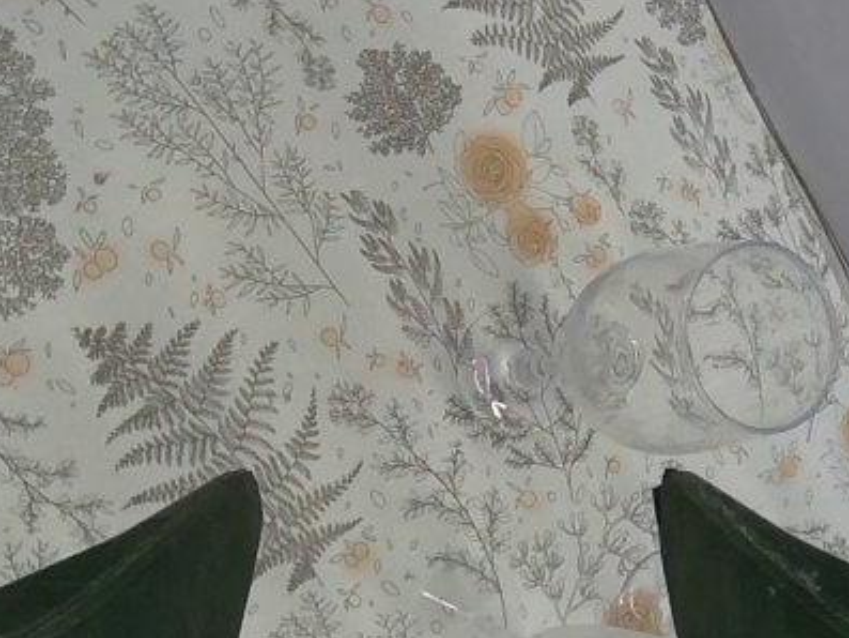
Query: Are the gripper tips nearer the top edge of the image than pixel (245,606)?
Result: yes
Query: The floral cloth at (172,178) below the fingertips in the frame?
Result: no
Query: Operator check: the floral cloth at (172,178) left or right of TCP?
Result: left
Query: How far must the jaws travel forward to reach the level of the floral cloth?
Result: about 9.6 inches
